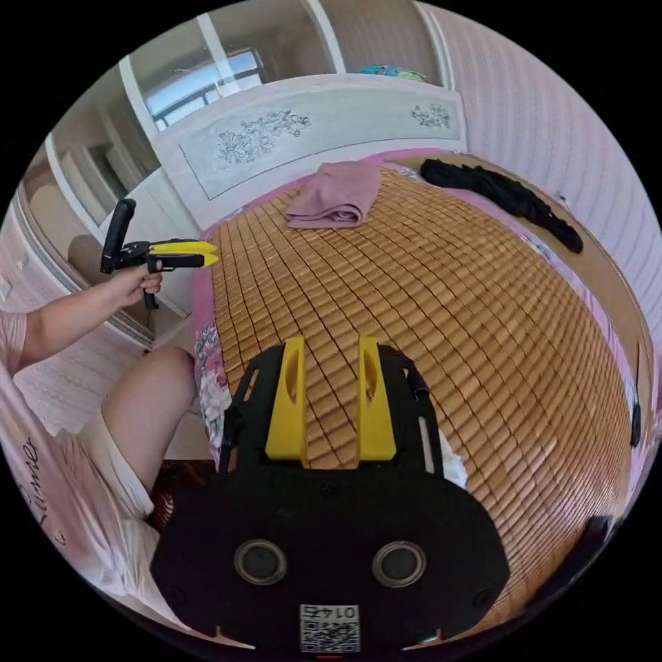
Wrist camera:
What distance is pixel (329, 487) from the camera at (inches)? A rough figure will do. Number only.
2
Which of pixel (400, 496) and pixel (371, 446) is the camera farther from?
pixel (371, 446)
In this photo, does pixel (332, 506) lie less than 0.7 inches from the point the shot was taken from? Write 1 for yes and 0 for no.
0
